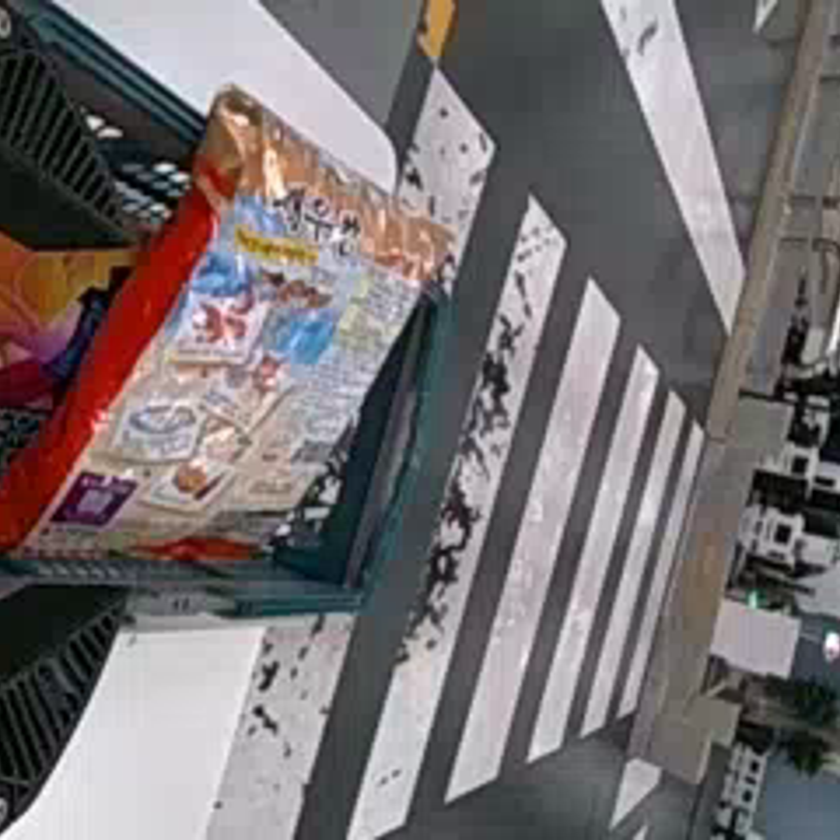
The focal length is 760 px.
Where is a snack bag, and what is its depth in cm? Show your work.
Position in the image: (173, 460)
Endpoints: (120, 552), (339, 166)
Span in the image = √((339 − 120)² + (552 − 166)²) = 444 px
True span ≈ 19.9 cm
Depth = focal length × true span / span in the image = 760 × 19.9 / 444 = 34.1 cm
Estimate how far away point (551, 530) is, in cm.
341.7
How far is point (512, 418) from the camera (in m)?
2.84
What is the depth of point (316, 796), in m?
2.21
